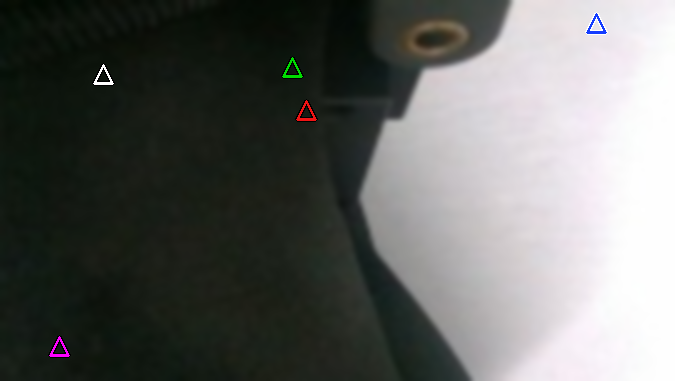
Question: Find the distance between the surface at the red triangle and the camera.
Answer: 0.077 m.

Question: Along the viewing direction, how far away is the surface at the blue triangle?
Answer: 0.140 m.

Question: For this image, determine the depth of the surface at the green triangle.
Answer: 0.076 m.

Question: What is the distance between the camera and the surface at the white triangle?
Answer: 0.065 m.

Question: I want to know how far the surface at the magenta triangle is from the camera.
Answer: 0.065 m.

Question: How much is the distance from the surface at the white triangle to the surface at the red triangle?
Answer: 0.021 m.

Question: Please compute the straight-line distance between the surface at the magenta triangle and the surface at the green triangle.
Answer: 0.033 m.

